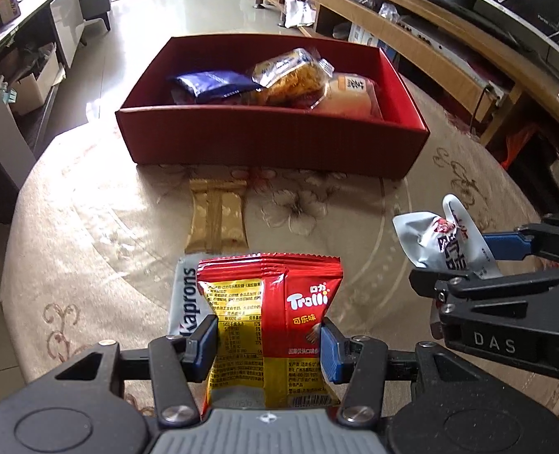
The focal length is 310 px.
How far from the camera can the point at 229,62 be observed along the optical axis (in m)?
0.354

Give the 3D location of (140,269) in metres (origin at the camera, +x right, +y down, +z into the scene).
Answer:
(-0.110, 0.032, 0.223)

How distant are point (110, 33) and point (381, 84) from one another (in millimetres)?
1521

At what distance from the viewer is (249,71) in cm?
36.0

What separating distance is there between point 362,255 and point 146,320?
178 mm

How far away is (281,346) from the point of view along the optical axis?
0.129m

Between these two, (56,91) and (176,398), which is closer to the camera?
(176,398)

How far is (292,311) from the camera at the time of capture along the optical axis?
5.27 inches

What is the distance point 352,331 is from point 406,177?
17.7 centimetres

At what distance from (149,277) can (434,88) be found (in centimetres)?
84.7

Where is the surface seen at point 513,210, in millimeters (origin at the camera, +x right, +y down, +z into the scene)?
(292, -27, 302)

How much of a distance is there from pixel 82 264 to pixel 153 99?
187 millimetres

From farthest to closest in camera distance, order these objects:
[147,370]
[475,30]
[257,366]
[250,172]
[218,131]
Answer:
[475,30]
[250,172]
[218,131]
[257,366]
[147,370]

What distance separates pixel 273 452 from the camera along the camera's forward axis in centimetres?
4.6

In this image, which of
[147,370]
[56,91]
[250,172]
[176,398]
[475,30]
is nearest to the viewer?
[176,398]

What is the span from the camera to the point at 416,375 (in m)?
0.086

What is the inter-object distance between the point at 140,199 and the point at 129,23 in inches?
63.53

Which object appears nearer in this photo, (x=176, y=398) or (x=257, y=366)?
(x=176, y=398)

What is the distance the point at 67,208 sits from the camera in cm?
24.6

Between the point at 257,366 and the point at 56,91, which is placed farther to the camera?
the point at 56,91

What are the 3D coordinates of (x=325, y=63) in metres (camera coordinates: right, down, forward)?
(0.051, -0.178, 0.297)

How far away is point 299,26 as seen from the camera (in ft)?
3.002

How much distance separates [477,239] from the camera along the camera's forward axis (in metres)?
0.173
